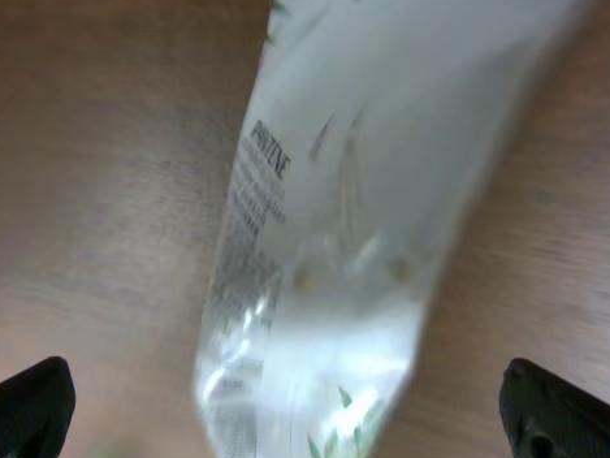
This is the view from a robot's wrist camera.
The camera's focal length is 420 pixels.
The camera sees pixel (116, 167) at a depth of 152 millimeters.
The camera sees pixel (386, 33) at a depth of 99 millimeters.
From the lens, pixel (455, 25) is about 94 millimeters away.
